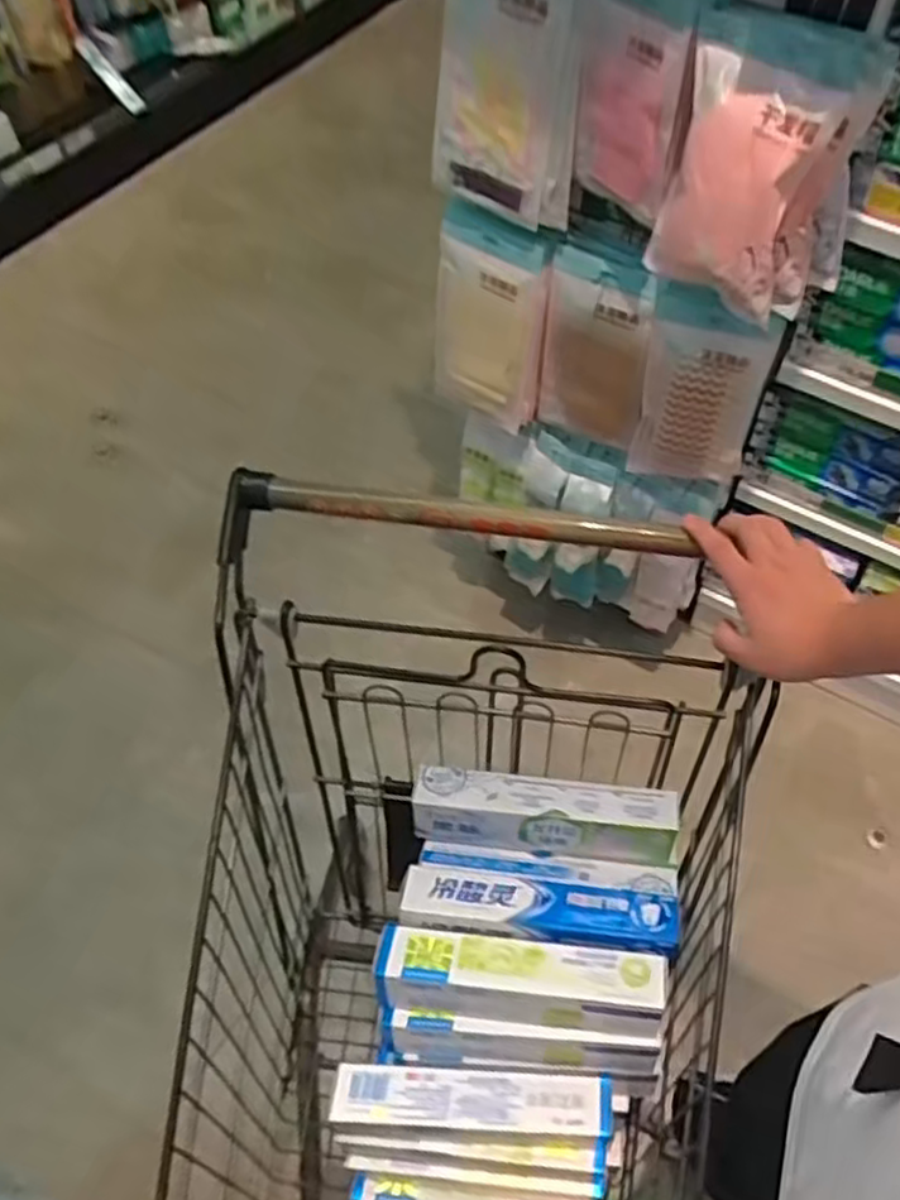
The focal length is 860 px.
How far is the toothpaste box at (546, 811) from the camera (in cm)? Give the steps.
Edges: (411, 803), (679, 831)
Physical size ~ 23.4 cm
Size in the image = sqrt((679 - 411)**2 + (831 - 803)**2) = 269 px
Depth = focal length * physical size / size in the image = 860 * 23.4 / 269 = 74.8 cm
